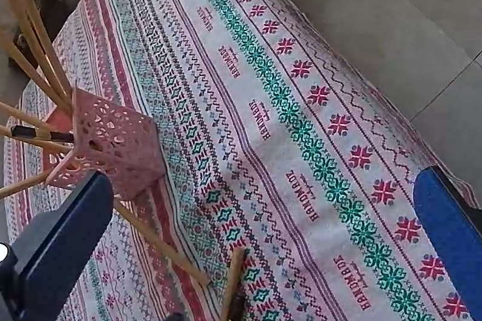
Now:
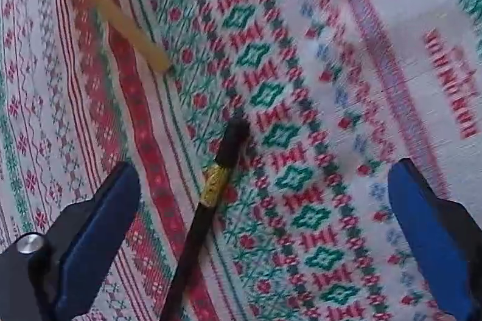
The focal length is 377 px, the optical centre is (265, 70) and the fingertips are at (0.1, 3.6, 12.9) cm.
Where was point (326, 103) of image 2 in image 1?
[290, 299]
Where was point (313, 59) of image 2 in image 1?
[281, 276]
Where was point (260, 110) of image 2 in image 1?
[258, 303]
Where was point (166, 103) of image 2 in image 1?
[210, 301]
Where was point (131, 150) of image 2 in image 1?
out of view
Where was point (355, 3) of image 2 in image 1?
[298, 245]
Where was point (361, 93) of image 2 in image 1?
[307, 292]
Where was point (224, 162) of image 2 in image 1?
[234, 319]
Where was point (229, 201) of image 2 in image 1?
out of view
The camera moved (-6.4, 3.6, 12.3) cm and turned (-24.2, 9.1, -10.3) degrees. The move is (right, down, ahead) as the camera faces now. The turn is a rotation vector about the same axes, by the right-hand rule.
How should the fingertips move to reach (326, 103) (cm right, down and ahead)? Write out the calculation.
Match in image 1: (290, 299)
Lens distortion: large, but it mostly cancels out here
With the camera's turn undone = (290, 299) rotated by (24.2, -9.1, 10.3) degrees = (207, 114)
Parallax in x = 207 − 326 = -119 px
Pixels from centre = 207 − 265 = -58 px
Depth = (focal length × move right − pixels from centre × move ahead) / parallax = (377 × (-6.4) − (-58) × 12.3) / (-119) = (-2412.8 − (-713.4)) / (-119) = -1699.4 / (-119) = 14.3 cm
Right of the camera = (x − centre x) × depth / focal length = (326 − 265) × 14.3 / 377 = 2.3 cm
Down from the camera = (y − centre y) × depth / focal length = (103 − 70) × 14.3 / 377 = 1.3 cm
Offset = (right, down, depth) − fingertips = (2.3, 1.3, 14.3) − (0.1, 3.6, 12.9) = (2.2, -2.3, 1.4) cm
Would closing now pinch that exact spot? no
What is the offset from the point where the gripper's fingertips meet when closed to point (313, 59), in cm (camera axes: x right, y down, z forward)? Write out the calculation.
Match in image 1: (281, 276)
Lens distortion: large, but it mostly cancels out here
With the camera's turn undone = (281, 276) rotated by (24.2, -9.1, 10.3) degrees = (202, 96)
Parallax in x = 202 − 313 = -111 px
Pixels from centre = 202 − 265 = -63 px
Depth = (focal length × move right − pixels from centre × move ahead) / parallax = (377 × (-6.4) − (-63) × 12.3) / (-111) = (-2412.8 − (-774.9)) / (-111) = -1637.9 / (-111) = 14.8 cm
Right of the camera = (x − centre x) × depth / focal length = (313 − 265) × 14.8 / 377 = 1.9 cm
Down from the camera = (y − centre y) × depth / focal length = (59 − 70) × 14.8 / 377 = -0.4 cm
Offset = (right, down, depth) − fingertips = (1.9, -0.4, 14.8) − (0.1, 3.6, 12.9) = (1.8, -4.0, 1.9) cm
Would closing now pinch that exact spot? no
